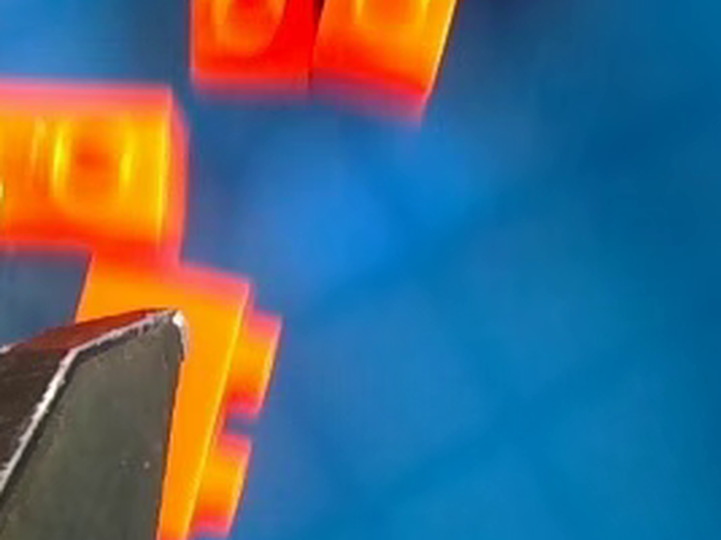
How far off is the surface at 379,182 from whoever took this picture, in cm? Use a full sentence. From where the picture was taken, the surface at 379,182 is about 15.1 centimeters away.
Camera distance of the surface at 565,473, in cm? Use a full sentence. By my estimate, the surface at 565,473 is 14.7 centimeters from the camera.
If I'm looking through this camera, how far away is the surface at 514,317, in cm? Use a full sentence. The surface at 514,317 sits 15.0 centimeters from the camera.
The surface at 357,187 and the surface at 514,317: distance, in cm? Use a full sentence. The vector from the surface at 357,187 to the surface at 514,317 has a length of 2.9 centimeters.
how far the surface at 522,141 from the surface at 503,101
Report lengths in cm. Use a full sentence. Going straight from the surface at 522,141 to the surface at 503,101 covers 0.6 centimeters.
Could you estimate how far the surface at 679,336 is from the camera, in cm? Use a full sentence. The distance from the camera to the surface at 679,336 is 15.1 centimeters.
